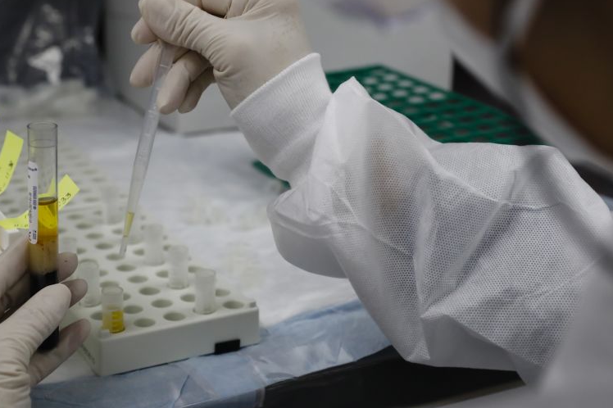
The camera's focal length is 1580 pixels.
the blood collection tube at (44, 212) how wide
I'd put it at 1.3 cm.
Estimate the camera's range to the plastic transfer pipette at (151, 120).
Looks like 77.6 cm.
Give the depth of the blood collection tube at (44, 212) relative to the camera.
Depth: 72.6 cm.
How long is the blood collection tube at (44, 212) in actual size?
10.5 cm, roughly.
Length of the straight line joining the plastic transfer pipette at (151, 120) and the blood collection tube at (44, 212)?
It's about 8.1 cm.
